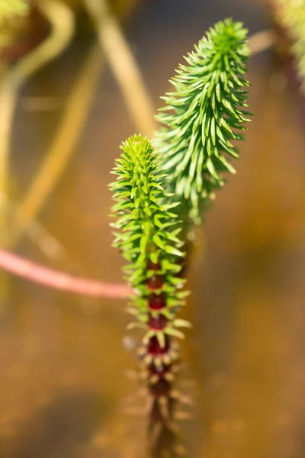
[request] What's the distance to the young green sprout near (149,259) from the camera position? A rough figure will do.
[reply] 27 centimetres
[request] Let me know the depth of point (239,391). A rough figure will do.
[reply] 34 centimetres
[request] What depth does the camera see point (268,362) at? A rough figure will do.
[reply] 35 centimetres
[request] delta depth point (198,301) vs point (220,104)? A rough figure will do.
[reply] 11 centimetres
